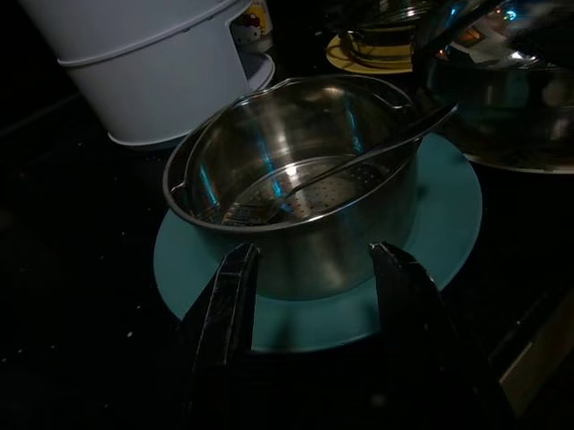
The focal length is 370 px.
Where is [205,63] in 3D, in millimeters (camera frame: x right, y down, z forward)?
(-87, -156, 376)

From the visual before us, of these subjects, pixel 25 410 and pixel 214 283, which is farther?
pixel 25 410

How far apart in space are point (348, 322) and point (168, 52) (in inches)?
12.37

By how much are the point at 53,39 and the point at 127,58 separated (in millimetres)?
76

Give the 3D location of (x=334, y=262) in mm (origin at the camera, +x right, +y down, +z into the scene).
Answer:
(22, 23, 172)

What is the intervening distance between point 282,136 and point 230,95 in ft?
0.579

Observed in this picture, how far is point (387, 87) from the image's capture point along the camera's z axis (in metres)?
0.215

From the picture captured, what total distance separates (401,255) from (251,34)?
550 mm

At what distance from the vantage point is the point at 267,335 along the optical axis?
177 millimetres

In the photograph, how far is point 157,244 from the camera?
9.73 inches

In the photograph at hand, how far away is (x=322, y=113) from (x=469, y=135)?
0.331 ft

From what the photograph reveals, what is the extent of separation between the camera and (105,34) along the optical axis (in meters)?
0.336

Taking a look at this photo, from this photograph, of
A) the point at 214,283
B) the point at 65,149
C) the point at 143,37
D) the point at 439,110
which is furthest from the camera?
the point at 65,149

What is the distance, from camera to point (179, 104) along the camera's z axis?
38.7 cm

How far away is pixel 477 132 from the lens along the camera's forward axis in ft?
0.784

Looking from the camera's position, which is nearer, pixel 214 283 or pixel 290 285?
pixel 214 283

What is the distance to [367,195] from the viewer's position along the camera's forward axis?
15.0cm

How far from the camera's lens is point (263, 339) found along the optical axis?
17.5 cm

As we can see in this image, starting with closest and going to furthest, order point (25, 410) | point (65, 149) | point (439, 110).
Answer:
1. point (439, 110)
2. point (25, 410)
3. point (65, 149)

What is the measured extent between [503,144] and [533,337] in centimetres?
12.7

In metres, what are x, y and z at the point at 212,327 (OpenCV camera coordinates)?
(-0.015, 0.023, 0.071)

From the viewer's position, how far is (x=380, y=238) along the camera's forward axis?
0.172m
